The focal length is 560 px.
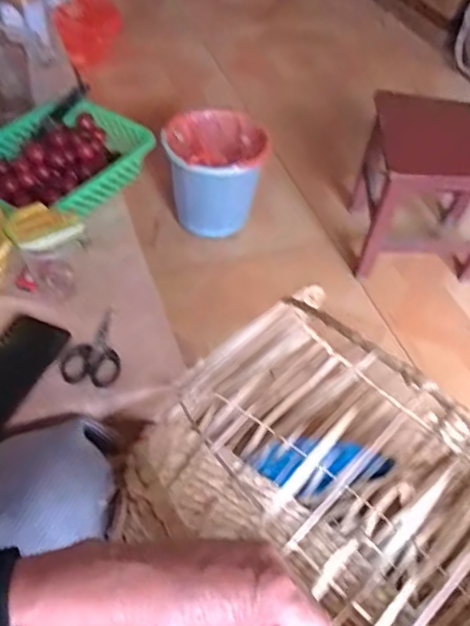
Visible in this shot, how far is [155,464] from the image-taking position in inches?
20.44

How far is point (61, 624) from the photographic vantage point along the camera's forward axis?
0.978 ft

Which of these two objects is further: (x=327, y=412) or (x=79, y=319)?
(x=327, y=412)

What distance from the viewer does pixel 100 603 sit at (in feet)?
0.997

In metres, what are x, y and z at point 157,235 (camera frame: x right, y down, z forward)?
(-0.191, -0.185, 1.391)

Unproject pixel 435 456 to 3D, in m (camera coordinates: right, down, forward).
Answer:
(0.308, 0.222, 0.873)

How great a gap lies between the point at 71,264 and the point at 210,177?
59.6 centimetres

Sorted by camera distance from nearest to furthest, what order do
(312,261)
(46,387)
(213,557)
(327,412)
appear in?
1. (213,557)
2. (46,387)
3. (327,412)
4. (312,261)

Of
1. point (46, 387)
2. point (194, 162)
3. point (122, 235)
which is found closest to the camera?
point (46, 387)

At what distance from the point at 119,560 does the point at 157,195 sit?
127.3 centimetres

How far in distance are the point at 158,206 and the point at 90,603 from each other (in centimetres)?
125.4

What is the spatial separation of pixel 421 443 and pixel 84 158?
645 mm

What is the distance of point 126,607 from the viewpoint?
0.306m

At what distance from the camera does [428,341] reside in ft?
4.341

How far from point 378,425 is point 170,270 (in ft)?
2.094

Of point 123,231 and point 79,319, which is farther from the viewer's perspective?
point 123,231

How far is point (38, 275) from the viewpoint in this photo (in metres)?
0.670

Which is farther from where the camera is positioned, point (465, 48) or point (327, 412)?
point (465, 48)

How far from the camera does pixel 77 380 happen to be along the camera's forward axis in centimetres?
60.5

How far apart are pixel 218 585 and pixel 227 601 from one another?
1.0 cm

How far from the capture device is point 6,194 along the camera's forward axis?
0.746 m

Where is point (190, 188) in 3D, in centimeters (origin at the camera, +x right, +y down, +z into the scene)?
(-10.1, -27.2, 128.1)

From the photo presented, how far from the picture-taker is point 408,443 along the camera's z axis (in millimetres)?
866
